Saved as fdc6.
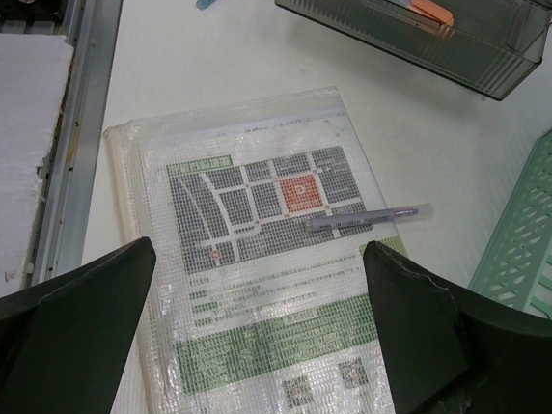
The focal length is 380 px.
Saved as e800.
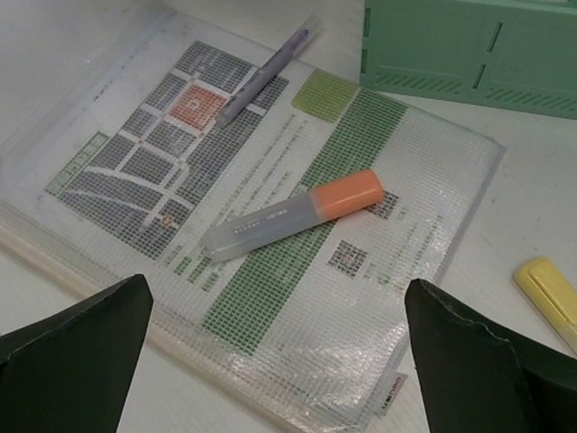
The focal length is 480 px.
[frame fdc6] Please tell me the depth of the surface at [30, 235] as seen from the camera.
31.4 centimeters
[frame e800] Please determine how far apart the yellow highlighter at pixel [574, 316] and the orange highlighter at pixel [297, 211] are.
17.4 centimeters
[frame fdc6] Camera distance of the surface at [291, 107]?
39.1 centimeters
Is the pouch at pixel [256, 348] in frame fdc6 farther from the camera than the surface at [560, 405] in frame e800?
yes
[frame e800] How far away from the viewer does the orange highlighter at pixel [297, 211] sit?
31.1 centimeters
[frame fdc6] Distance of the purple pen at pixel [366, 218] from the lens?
33.7 centimeters
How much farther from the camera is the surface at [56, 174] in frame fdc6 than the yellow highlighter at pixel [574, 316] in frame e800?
7.8 centimeters
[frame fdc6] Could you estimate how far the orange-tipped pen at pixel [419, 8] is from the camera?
36.2 centimeters
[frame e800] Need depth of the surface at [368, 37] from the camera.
32.3 centimeters
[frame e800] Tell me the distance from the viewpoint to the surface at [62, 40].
41.8 centimeters
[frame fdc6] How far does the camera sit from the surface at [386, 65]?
42.9 centimeters
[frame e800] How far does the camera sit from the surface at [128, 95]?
38.3 centimeters
